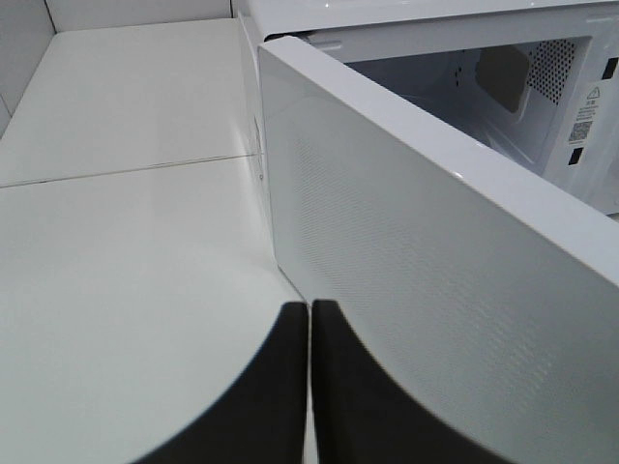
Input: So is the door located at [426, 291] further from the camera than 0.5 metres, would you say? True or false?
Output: false
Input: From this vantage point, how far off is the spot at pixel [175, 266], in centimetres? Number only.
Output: 47.4
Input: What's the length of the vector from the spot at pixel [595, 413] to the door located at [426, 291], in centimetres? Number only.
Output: 9.2
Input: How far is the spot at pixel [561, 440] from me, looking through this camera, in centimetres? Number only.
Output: 21.0
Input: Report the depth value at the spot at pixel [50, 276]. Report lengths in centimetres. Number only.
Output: 46.8
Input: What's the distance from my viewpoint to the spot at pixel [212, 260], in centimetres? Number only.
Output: 47.8
